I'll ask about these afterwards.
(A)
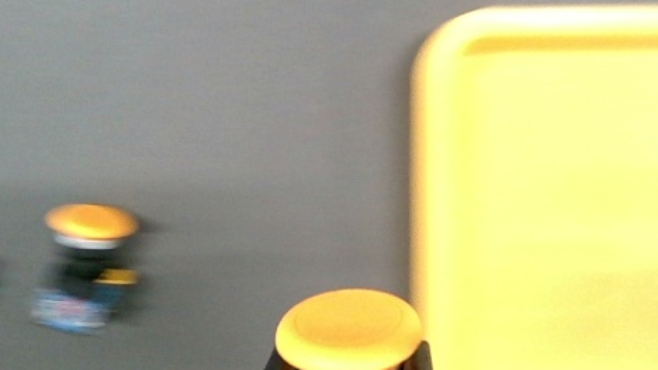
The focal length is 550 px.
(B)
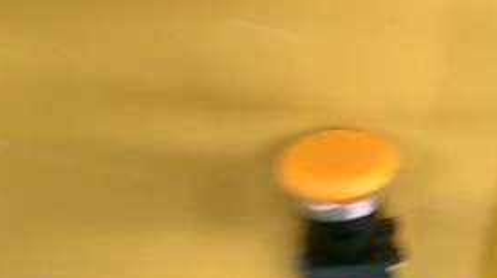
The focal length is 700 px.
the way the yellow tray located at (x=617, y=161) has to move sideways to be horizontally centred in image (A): left.
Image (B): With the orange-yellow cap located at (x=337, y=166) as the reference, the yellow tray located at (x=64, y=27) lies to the left in the picture.
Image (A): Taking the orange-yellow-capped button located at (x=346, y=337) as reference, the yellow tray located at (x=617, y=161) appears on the right side in the photo.
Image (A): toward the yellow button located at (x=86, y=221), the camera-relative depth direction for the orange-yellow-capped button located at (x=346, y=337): farther
